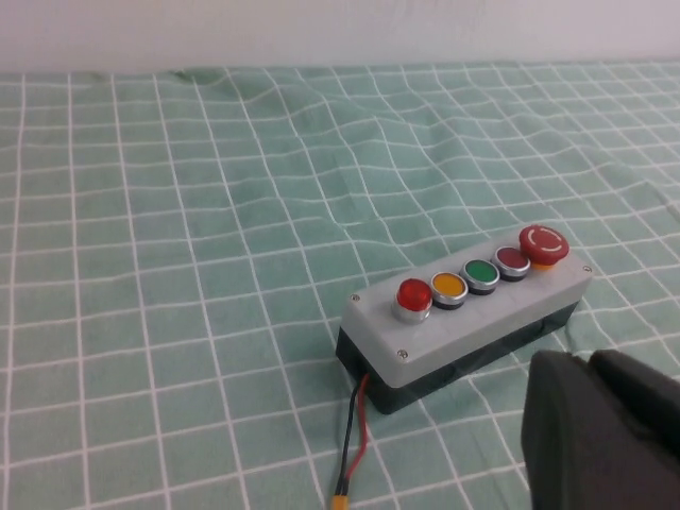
Q: Give the depth of the button at 449,287 relative to the camera.
A: 47.2 cm
Q: Looking at the picture, what's the actual width of the button at 449,287?
A: 2.6 cm
